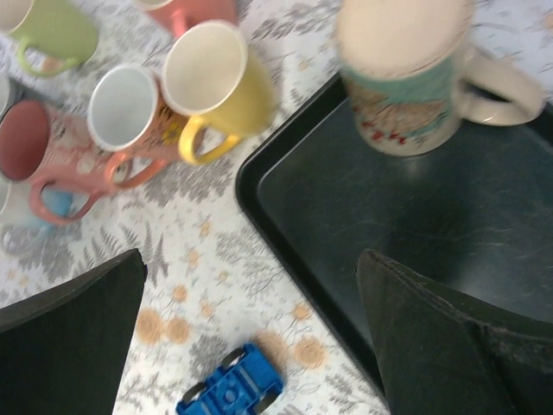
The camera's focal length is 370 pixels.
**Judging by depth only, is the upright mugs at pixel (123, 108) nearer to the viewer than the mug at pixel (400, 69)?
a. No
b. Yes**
a

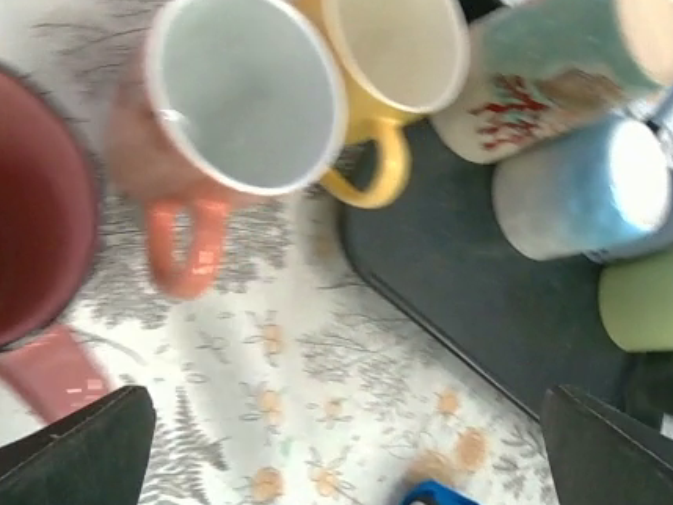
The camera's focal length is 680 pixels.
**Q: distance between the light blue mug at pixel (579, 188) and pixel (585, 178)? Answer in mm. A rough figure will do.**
8 mm

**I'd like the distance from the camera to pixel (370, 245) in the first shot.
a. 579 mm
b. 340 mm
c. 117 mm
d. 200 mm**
b

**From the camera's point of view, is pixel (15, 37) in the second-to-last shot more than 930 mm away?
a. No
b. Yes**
a

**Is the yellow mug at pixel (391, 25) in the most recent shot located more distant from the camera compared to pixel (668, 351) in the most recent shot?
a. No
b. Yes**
a

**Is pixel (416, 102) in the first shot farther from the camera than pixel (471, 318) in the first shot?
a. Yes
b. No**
a

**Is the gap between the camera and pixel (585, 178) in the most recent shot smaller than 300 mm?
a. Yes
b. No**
b

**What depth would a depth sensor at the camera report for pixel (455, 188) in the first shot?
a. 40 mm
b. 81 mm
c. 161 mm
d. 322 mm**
d

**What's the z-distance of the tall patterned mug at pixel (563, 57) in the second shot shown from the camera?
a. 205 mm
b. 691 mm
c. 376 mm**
c

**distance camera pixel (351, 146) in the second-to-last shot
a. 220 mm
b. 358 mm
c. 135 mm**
b

